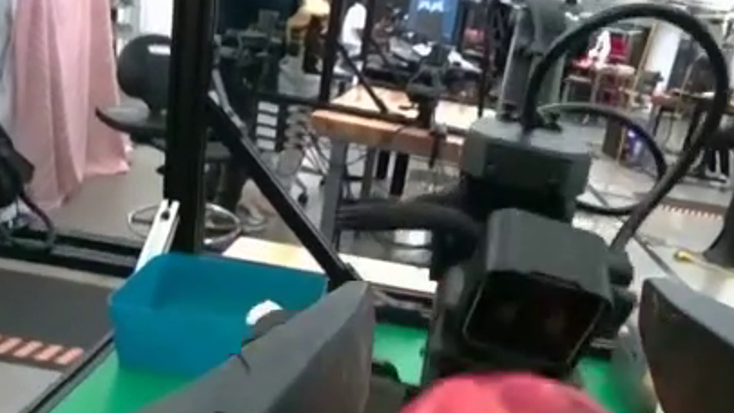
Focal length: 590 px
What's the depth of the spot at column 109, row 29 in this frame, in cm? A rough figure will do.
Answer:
350 centimeters.
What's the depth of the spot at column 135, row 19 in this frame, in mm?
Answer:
3782 millimeters.
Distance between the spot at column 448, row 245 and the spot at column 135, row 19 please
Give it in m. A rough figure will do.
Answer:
3.96 meters.
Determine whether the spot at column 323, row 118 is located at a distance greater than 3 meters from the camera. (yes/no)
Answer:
No.
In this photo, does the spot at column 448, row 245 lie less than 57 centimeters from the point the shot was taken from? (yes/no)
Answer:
Yes.
